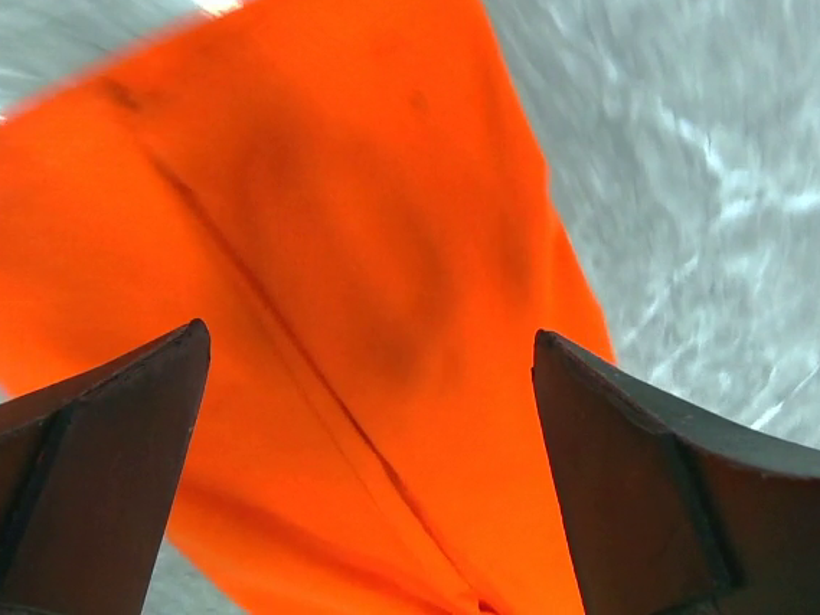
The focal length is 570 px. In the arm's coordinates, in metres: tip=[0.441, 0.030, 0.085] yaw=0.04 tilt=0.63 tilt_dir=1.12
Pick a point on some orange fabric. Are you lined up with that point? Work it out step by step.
Orange fabric: pixel (309, 172)
Going straight down, the gripper lands at: (317, 260)
Gap right in the picture ≈ -0.003 m
Gap up in the picture ≈ 0.033 m
Picture right, in the arm's axes = (cos(yaw), sin(yaw)) = (cos(0.04), sin(0.04)) = (0.999, 0.040)
Picture up, in the arm's axes = (-sin(yaw), cos(yaw)) = (-0.040, 0.999)
Move = gap right · picture right + gap up · picture up = -0.003 · (0.999, 0.040) + 0.033 · (-0.040, 0.999) = (-0.004, 0.033) m
Goal = tip + move = (0.441, 0.030) + (-0.004, 0.033) = (0.437, 0.063) m
Length of the move = √((-0.004)² + 0.033²) = 0.033 m
Lined up (within 0.02 m)? 0.033 ≥ 0.02, so no
